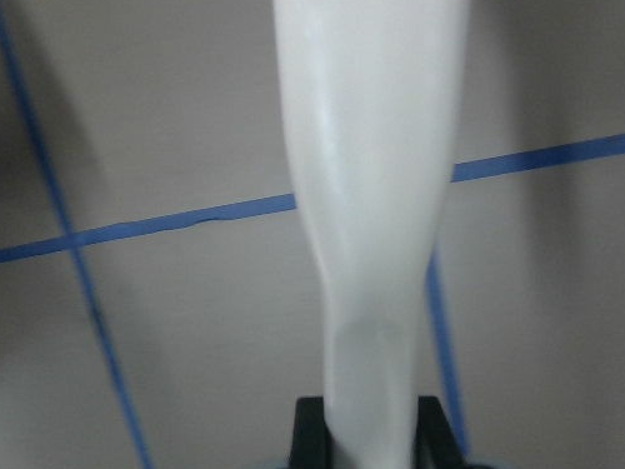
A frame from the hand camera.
**Question:** Can you tell if the point at 458,403 is closer to the camera than the point at 569,95? Yes or no?
**Answer:** no

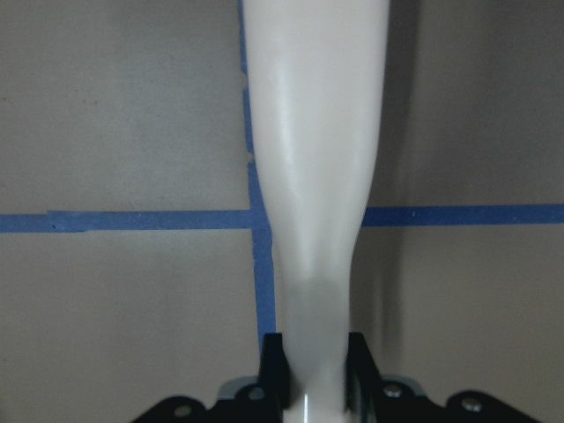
**Question:** Can you tell if the point at 44,80 is closer to the camera than the point at 304,84? Yes or no?
**Answer:** no

